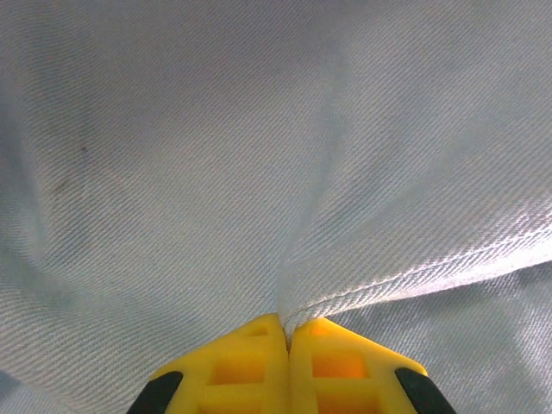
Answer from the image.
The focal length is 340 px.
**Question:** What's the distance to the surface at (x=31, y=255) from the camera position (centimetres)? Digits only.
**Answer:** 13.0

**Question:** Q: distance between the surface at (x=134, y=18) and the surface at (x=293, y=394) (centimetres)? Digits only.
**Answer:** 15.0

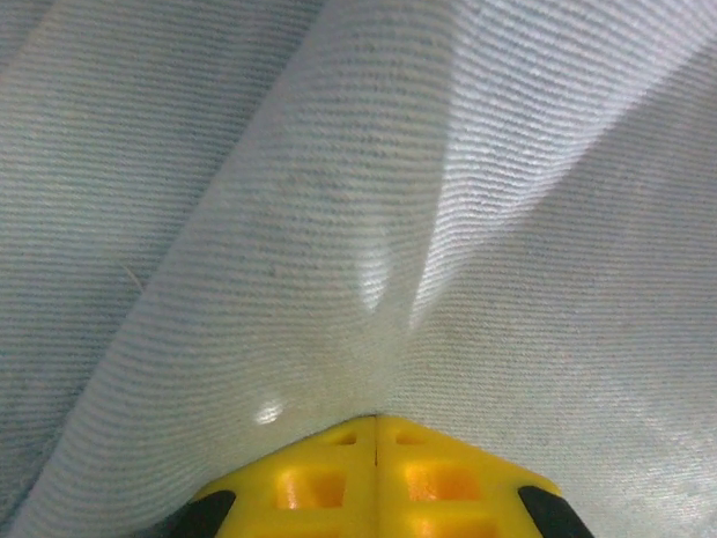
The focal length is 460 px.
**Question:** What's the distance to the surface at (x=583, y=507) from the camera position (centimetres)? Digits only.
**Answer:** 10.5

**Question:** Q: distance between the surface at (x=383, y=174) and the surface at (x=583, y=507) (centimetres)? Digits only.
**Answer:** 9.5

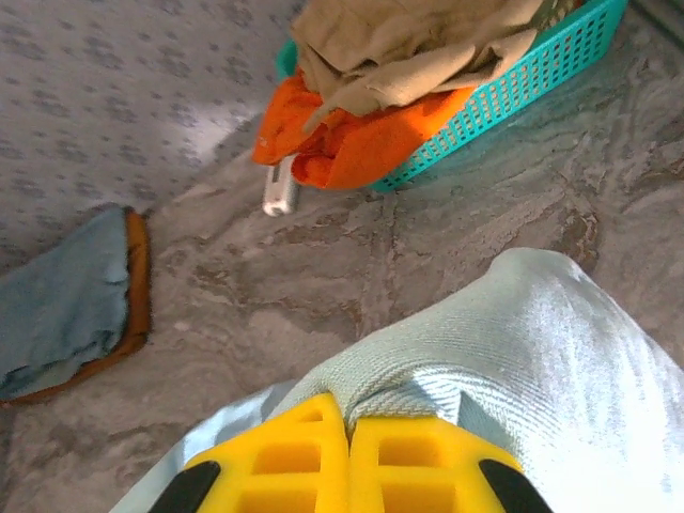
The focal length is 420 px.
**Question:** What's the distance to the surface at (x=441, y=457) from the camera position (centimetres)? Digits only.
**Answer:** 6.7

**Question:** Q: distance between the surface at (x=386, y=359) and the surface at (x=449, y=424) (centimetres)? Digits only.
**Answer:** 1.9

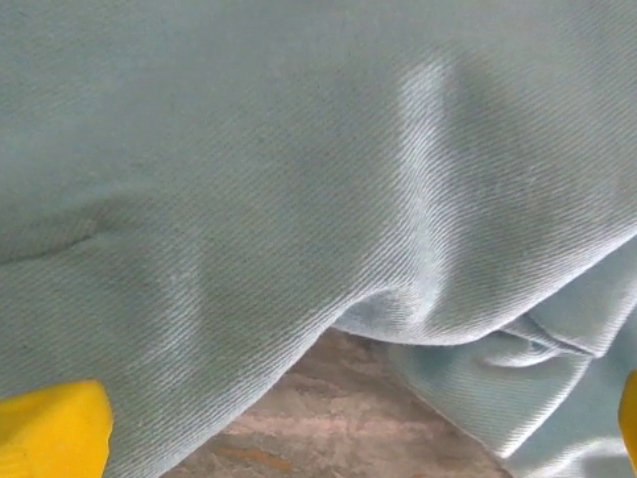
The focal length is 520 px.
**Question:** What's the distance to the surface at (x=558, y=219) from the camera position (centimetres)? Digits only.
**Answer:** 12.2

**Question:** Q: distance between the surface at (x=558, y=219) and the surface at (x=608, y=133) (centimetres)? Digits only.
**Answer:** 2.5

